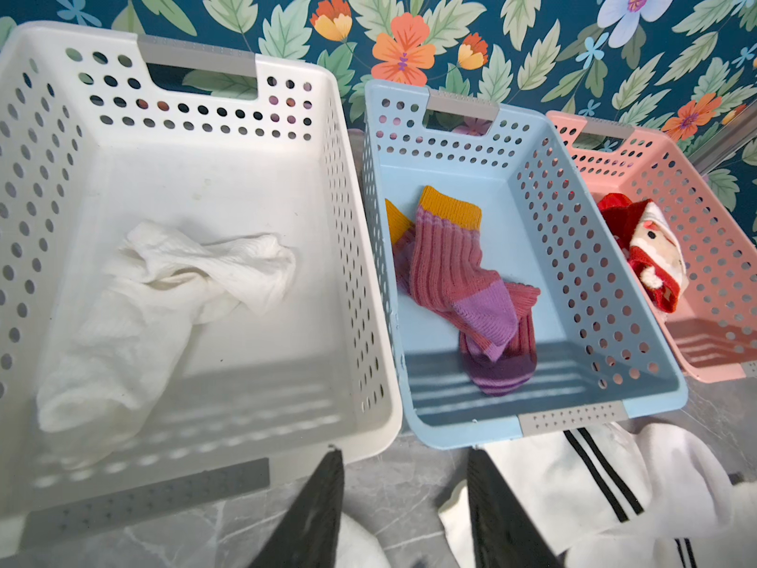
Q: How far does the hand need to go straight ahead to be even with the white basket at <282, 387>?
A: 11.0 centimeters
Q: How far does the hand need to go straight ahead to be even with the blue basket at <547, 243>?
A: 26.6 centimeters
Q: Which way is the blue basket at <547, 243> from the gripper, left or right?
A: right
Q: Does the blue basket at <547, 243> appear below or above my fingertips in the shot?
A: above
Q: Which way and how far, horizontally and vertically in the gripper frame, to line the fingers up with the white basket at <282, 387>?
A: left by 9.2 centimeters, down by 7.6 centimeters
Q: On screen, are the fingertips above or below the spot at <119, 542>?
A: above
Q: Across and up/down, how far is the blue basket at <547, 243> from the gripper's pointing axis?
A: right by 14.9 centimeters, down by 3.0 centimeters
